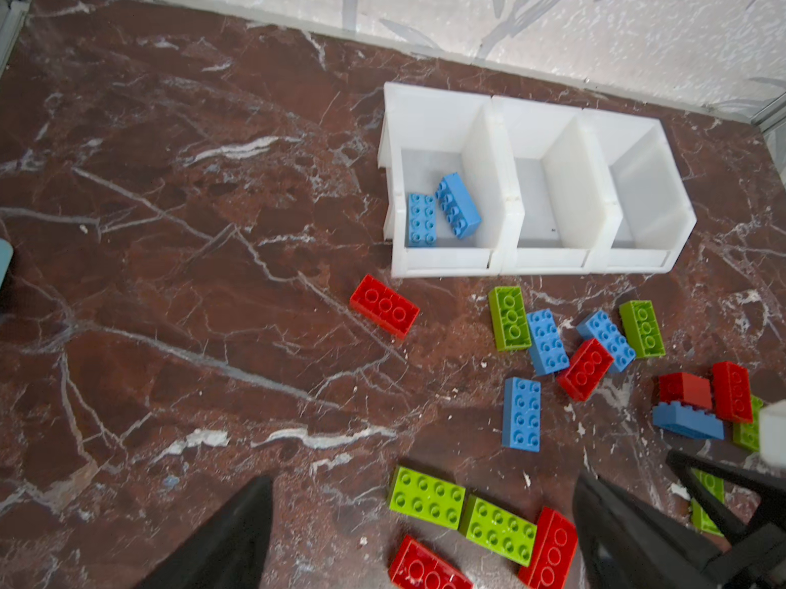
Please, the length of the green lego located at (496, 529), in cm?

About 6.8 centimeters.

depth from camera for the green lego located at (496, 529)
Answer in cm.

About 30.4 centimeters.

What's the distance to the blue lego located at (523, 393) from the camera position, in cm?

About 35.1 centimeters.

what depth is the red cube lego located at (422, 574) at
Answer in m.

About 0.277 meters.

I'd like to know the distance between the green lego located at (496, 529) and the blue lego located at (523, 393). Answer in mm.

About 119 millimeters.

